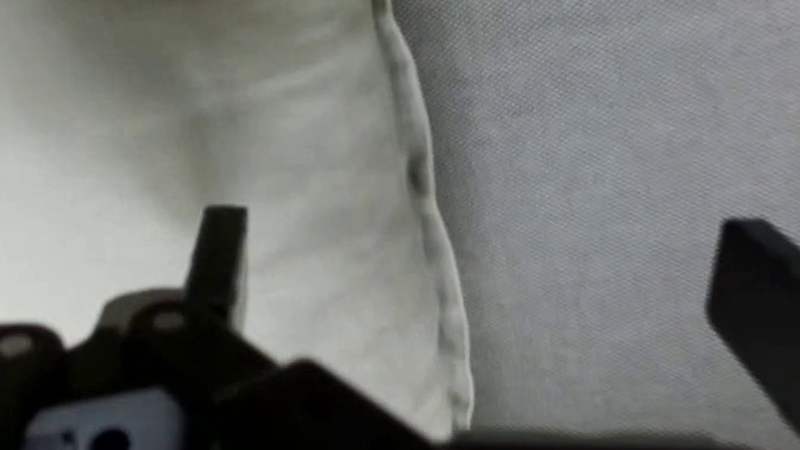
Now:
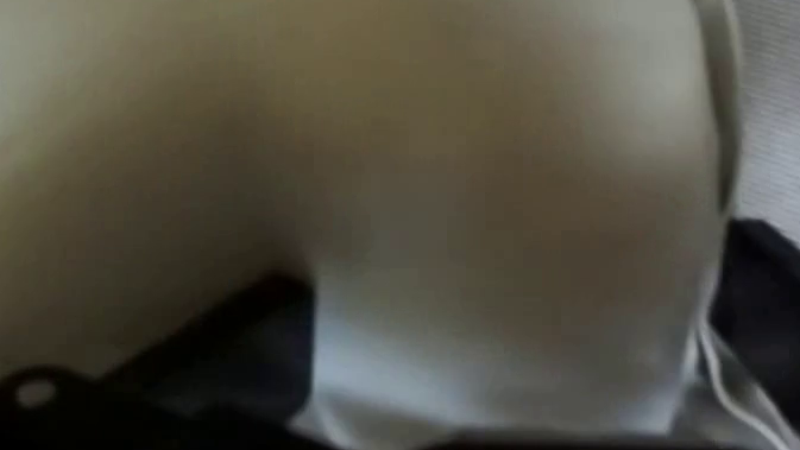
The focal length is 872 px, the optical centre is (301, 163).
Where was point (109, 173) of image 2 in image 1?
out of view
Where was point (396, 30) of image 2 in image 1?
out of view
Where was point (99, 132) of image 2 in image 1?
out of view
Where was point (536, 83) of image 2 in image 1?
out of view
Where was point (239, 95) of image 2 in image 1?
out of view
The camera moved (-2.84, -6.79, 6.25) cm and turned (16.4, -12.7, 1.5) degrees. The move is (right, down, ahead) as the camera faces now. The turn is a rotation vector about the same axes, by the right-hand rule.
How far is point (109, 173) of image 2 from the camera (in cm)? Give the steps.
In image 1: out of view, so can't triangulate
Estimated depth ≈ 15.6 cm
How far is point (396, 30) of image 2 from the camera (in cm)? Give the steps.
In image 1: out of view, so can't triangulate
Estimated depth ≈ 14.2 cm
